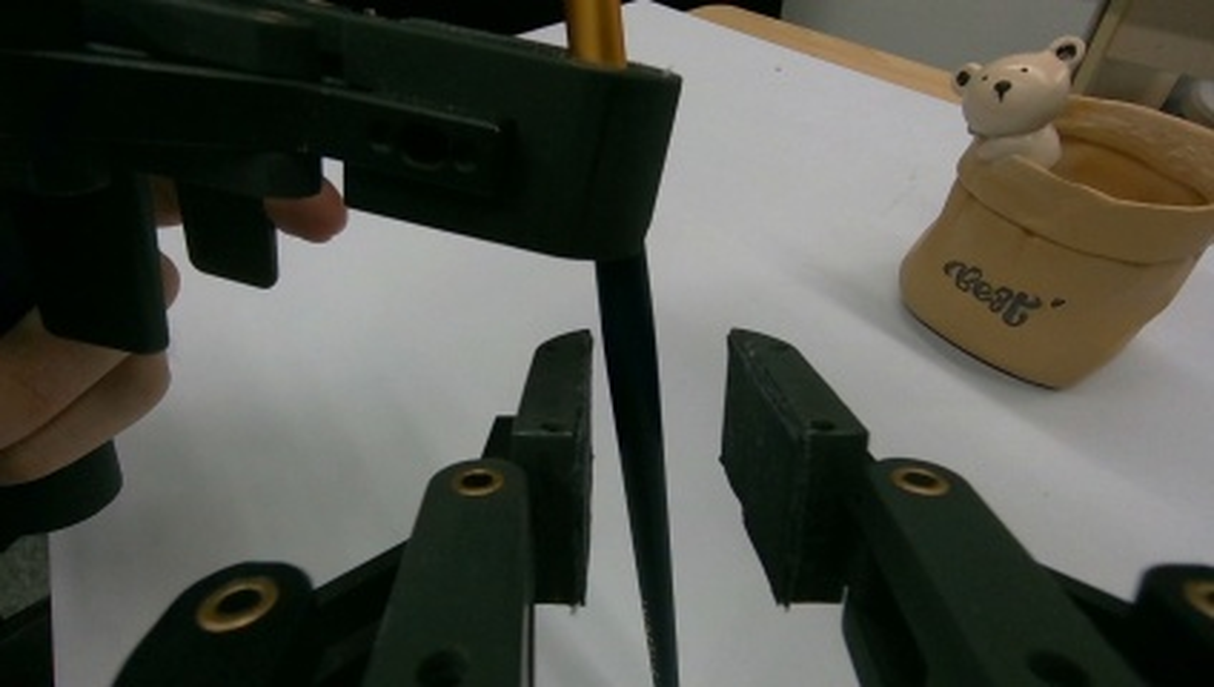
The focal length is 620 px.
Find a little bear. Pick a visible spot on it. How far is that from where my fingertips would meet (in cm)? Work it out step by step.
Where the fingertips would meet: pixel (655, 379), depth ≈ 11.2 cm
Little bear: pixel (1015, 90), depth ≈ 18.5 cm
Ahead = object depth - fingertip depth = 18.5 - 11.2 = 7.3 cm
Right of the fingertips ≈ 11.4 cm
Down from the fingertips ≈ -8.2 cm
Distance = √(ahead² + right² + down²) = √(7.3² + 11.4² + (-8.2)²) = 15.8 cm
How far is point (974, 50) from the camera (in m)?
1.30
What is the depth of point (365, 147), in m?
0.06
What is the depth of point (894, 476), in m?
0.07
